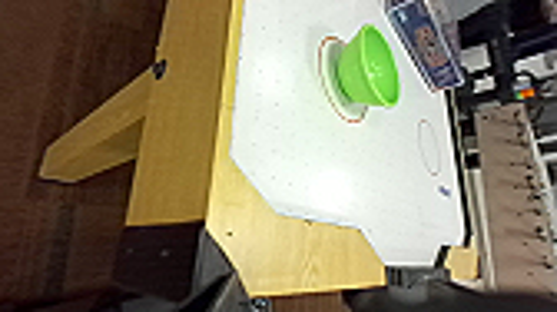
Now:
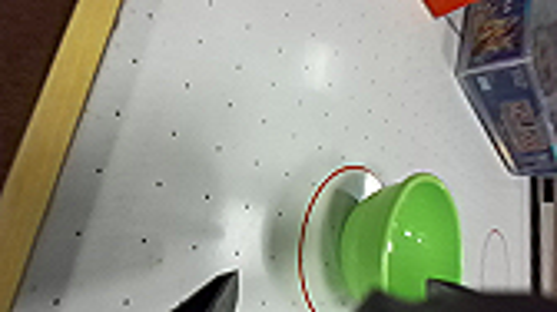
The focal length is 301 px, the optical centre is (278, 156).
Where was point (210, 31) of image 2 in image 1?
out of view
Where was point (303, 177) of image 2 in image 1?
[315, 33]
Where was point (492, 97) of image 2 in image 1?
[409, 27]
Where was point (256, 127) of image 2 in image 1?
[293, 1]
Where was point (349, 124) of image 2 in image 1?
[332, 17]
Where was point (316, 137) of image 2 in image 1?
[318, 16]
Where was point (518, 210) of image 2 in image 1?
[441, 117]
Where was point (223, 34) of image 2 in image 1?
out of view
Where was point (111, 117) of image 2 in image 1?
out of view
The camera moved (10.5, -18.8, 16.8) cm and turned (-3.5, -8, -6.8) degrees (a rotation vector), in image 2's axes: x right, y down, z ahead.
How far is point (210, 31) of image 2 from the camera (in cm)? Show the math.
Same point in image 1: out of view, so can't triangulate
Estimated depth ≈ 16.6 cm
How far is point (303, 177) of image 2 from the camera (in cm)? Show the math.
Same point in image 1: (315, 33)
Lens distortion: small
With the camera's turn undone = (315, 33) rotated by (3.5, 8, 6.8) degrees = (377, 15)
Parallax in y = 15 - 177 = -162 px
Pixels from centre = 15 - 156 = -141 px
Depth = (focal length * move down - pixels from centre * move ahead) / parallax = (301 * (-18.8) - (-141) * 16.8) / (-162) = (-5658.8 - (-2368.8)) / (-162) = -3290 / (-162) = 20.3 cm
